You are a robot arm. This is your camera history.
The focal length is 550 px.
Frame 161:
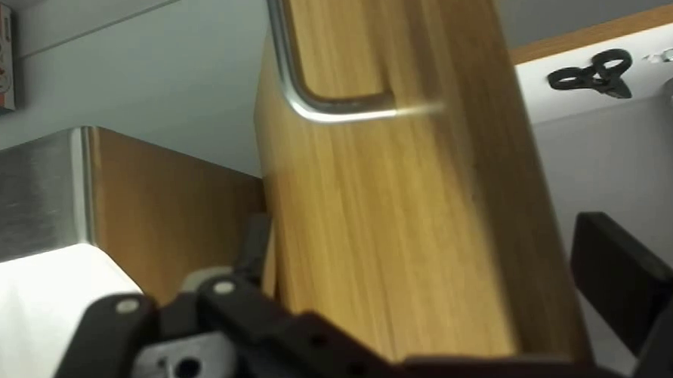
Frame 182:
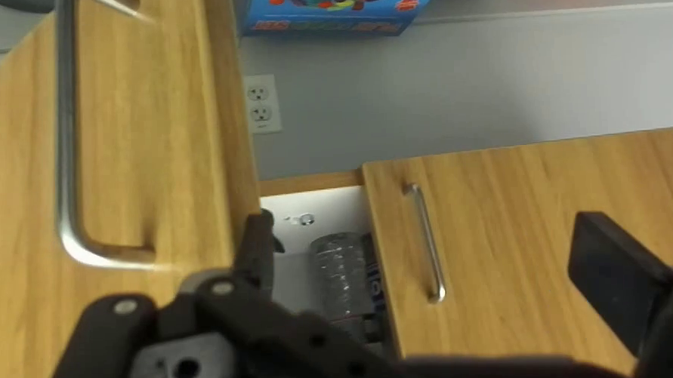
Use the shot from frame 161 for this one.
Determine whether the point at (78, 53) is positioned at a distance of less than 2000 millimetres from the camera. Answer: yes
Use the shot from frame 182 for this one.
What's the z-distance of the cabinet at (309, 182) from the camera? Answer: roughly 539 millimetres
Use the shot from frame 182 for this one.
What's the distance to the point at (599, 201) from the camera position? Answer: roughly 567 millimetres
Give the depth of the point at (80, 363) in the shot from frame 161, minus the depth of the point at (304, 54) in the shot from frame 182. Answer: -892 millimetres
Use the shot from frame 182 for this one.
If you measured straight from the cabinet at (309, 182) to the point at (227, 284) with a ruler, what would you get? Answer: roughly 423 millimetres
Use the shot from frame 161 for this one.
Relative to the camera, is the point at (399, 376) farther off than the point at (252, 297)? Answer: no
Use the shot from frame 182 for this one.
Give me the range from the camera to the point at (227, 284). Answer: roughly 117 millimetres
